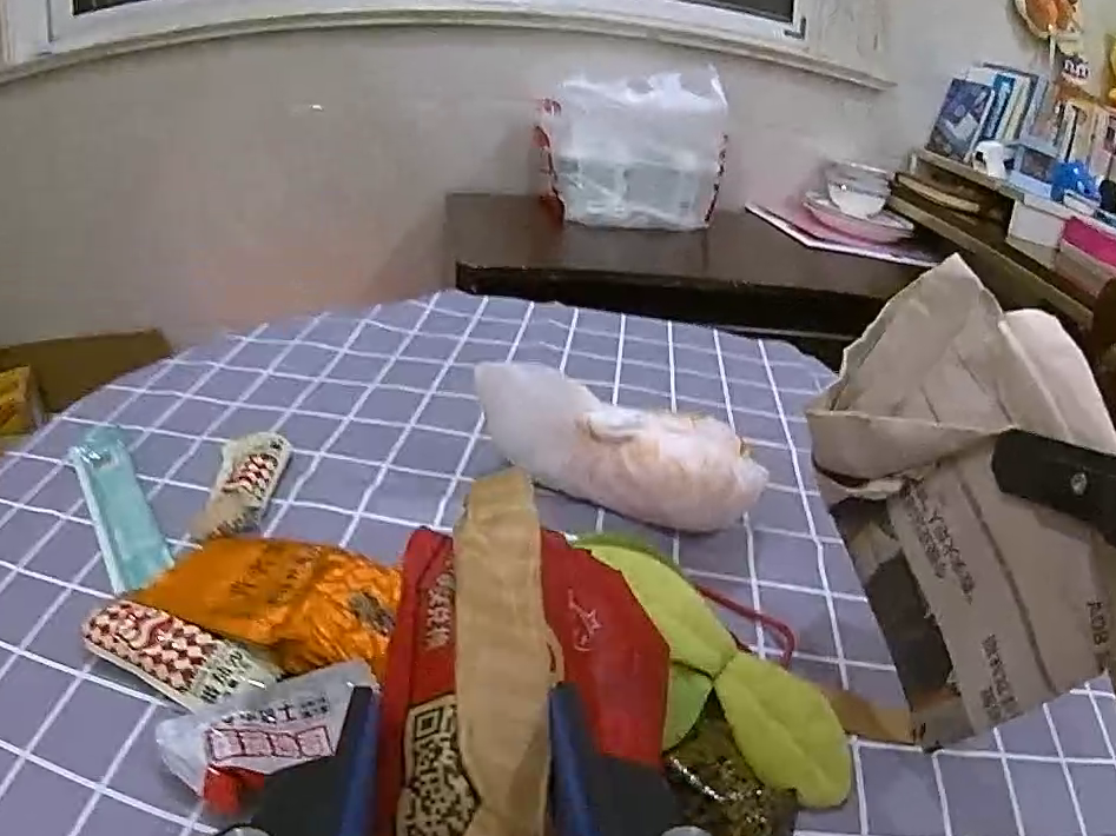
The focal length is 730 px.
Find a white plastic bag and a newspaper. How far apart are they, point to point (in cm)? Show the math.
White plastic bag: at (645, 464), depth ≈ 27.7 cm
Newspaper: at (998, 602), depth ≈ 17.2 cm
Offset across the image ≈ 10.0 cm
Depth offset = 27.7 - 17.2 = 10.5 cm
Total distance = √(offset across the image² + depth offset²) = √(10.0² + 10.5²) = 14.5 cm
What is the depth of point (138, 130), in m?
0.988
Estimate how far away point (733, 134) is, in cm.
105.1
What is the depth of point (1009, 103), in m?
0.830
